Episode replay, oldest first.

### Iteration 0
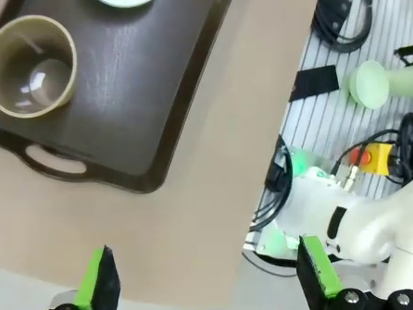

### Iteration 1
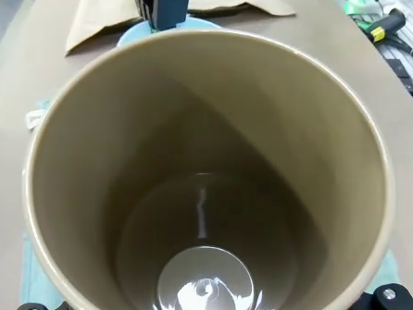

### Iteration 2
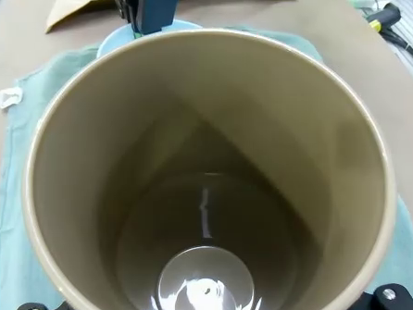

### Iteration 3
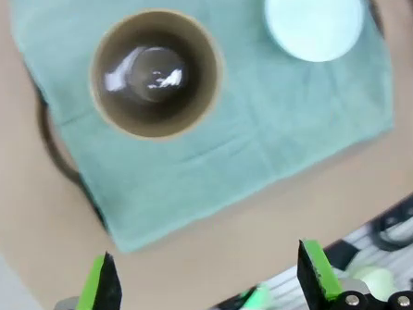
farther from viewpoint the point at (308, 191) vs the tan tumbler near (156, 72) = point at (308, 191)
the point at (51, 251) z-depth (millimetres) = 396
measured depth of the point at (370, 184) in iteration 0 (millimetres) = 785
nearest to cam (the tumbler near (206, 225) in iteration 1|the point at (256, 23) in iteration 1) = tumbler near (206, 225) in iteration 1
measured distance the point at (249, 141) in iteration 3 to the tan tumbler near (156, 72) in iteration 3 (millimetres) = 135
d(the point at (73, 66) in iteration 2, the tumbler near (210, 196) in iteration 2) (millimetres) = 252
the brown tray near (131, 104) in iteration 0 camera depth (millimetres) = 439
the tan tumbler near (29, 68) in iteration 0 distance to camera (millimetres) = 382
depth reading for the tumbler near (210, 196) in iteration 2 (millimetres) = 163
